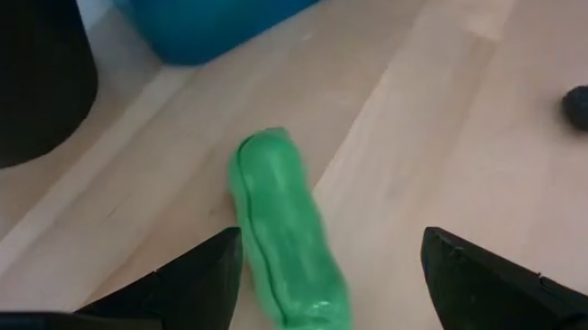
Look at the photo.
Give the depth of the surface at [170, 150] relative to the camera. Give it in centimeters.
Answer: The camera is 15.6 cm from the surface at [170, 150].
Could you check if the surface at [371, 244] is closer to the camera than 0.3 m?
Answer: yes
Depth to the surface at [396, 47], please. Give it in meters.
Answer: That's 0.198 m.
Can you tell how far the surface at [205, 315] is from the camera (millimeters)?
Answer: 75 mm.
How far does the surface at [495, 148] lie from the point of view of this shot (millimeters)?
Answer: Its depth is about 178 mm.
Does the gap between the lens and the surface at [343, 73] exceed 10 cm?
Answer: yes
